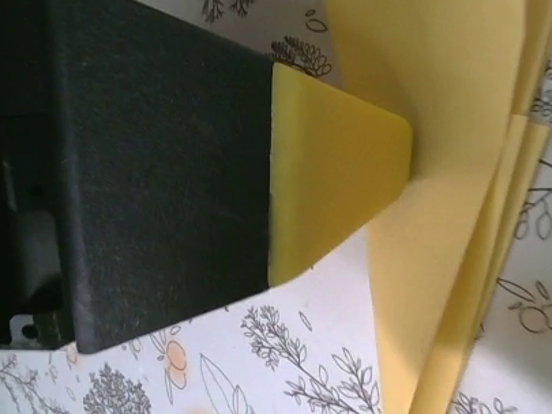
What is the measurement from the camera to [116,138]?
0.076 meters

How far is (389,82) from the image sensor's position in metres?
0.113

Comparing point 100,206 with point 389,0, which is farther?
point 389,0

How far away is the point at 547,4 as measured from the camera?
9.4 cm

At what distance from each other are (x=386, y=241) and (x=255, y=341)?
0.181 feet

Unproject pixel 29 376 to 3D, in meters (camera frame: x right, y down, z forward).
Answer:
(-0.132, 0.091, 0.272)

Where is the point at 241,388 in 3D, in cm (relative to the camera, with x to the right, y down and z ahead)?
(-1.0, 5.6, 16.0)

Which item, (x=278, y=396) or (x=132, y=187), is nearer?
(x=132, y=187)

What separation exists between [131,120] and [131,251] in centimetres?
2.0

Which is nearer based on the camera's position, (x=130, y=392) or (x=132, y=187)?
(x=132, y=187)

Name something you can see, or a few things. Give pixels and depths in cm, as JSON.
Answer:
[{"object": "paper", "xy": [454, 123], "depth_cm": 10.5}]

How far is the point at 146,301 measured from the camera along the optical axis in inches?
3.30

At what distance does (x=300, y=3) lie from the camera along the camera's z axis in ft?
0.422

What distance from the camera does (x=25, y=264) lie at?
91mm

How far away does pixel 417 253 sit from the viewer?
114mm

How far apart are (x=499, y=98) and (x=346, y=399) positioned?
0.080m

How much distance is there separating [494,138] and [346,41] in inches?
1.53

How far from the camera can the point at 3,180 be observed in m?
0.085
